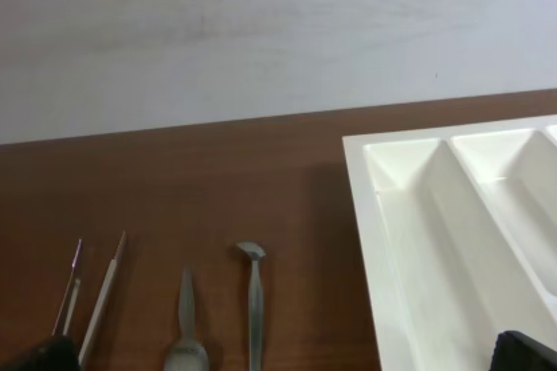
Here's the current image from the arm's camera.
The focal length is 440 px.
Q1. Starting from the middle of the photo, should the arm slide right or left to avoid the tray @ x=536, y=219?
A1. Left.

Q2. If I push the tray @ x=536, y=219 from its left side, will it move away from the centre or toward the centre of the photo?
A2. Away from the centre.

